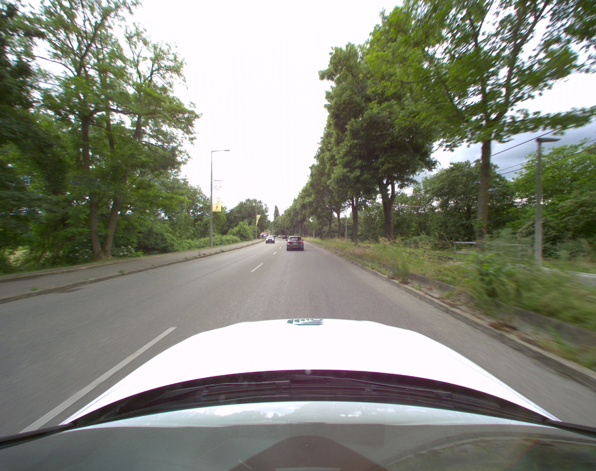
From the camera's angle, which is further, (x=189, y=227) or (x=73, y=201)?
(x=189, y=227)

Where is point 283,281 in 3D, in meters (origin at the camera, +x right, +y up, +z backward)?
(-0.61, -1.57, -7.47)

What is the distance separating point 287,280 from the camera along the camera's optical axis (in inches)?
305

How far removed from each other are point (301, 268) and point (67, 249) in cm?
1143

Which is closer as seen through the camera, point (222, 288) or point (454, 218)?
point (222, 288)

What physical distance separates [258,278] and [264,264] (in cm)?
407

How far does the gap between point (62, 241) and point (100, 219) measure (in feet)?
6.37

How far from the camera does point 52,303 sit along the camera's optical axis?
17.1ft

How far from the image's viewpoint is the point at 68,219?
39.0 feet

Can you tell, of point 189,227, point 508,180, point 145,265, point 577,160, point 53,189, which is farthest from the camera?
point 189,227

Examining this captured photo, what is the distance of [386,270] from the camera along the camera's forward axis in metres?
7.97

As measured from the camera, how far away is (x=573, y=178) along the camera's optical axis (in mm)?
19852

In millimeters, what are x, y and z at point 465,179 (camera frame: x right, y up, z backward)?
(19763, 6555, -26925)

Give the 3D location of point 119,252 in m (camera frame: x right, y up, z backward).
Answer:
(-10.43, -1.03, -12.72)

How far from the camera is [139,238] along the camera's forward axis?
1546 cm

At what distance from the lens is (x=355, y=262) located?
1176 cm

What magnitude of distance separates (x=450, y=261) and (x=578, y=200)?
2027 centimetres

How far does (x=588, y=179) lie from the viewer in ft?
59.2

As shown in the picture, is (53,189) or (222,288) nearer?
(222,288)

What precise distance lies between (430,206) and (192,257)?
3557 centimetres

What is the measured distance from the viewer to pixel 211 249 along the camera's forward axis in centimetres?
2277

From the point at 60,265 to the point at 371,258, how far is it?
1464 centimetres

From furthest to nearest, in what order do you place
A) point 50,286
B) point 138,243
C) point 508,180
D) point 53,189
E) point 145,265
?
point 508,180 → point 138,243 → point 53,189 → point 145,265 → point 50,286
